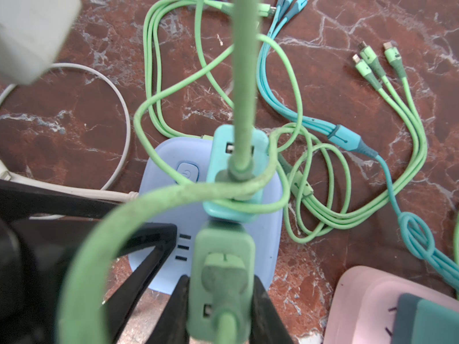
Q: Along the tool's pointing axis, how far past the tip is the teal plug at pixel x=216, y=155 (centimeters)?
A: 2.0 centimeters
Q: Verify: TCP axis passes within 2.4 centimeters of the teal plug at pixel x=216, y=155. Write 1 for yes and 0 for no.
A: 0
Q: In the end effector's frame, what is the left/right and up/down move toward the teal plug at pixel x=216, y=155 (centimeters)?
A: right 0.1 centimeters, then up 5.5 centimeters
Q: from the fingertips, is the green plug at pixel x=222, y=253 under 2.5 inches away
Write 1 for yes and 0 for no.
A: 1
